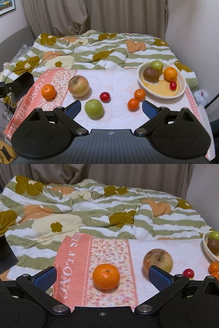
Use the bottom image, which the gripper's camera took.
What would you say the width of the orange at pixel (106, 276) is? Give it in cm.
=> 5.9 centimetres
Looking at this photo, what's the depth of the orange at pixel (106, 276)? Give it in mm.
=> 282 millimetres
